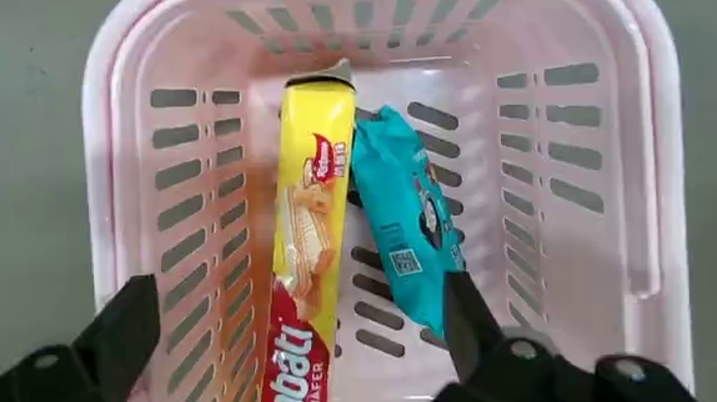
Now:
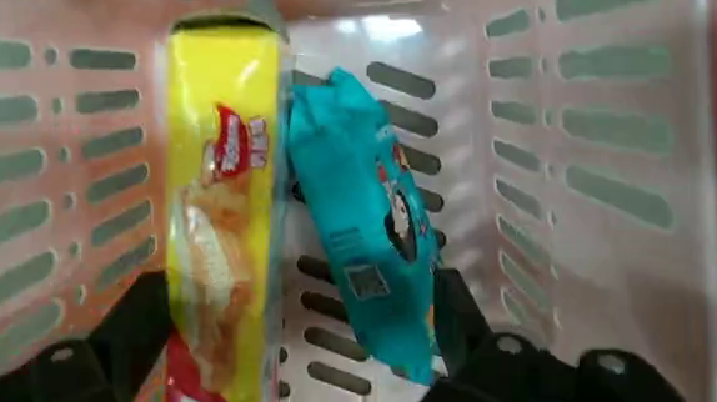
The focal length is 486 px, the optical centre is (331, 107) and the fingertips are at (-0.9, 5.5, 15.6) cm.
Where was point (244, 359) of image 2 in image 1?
[326, 301]
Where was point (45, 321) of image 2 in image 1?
[201, 274]
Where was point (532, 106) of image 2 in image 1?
[529, 139]
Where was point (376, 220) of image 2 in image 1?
[413, 218]
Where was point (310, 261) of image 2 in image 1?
[361, 250]
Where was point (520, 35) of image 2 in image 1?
[521, 90]
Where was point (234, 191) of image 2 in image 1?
[324, 190]
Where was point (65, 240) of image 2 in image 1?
[209, 221]
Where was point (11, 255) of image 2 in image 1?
[187, 228]
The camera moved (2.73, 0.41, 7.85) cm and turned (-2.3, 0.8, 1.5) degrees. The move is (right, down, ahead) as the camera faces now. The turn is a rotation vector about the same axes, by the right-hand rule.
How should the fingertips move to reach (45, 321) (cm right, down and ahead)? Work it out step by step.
In image 1: (201, 274)
Lens distortion: small
Without the rotation = (201, 274) rotated by (2.3, -0.8, -1.5) degrees = (200, 256)
Disparity in x = 200 − 45 = 155 px
Pixels from centre = 200 − 331 = -131 px
Depth = (focal length × move right − pixels from centre × move ahead) ÷ disparity = (486 × 2.73 − (-131) × 7.85) ÷ 155 = (1326.78 − (-1028.35)) ÷ 155 = 2355.13 ÷ 155 = 15.2 cm
Right of the camera ≈ -9.1 cm
Down from the camera ≈ 6.8 cm
From the fingertips = (right, down, depth) − fingertips = (-9.1, 6.8, 15.2) − (-0.9, 5.5, 15.6) = (-8.2, 1.3, -0.4) cm
Between the fingers? no
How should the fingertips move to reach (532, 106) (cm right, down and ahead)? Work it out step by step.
In image 1: (529, 139)
Lens distortion: small, but the point shifts too little to triangulate reliably
Estimated depth ≈ 16.7 cm
Right of the camera = (x − centre x) × depth ÷ focal length = (532 − 331) × 16.7 ÷ 486 = 6.9 cm
Down from the camera = (y − centre y) × depth ÷ focal length = (106 − 107) × 16.7 ÷ 486 = 0.0 cm
From the fingertips = (right, down, depth) − fingertips = (6.9, 0.0, 16.7) − (-0.9, 5.5, 15.6) = (7.8, -5.5, 1.1) cm
Between the fingers? no
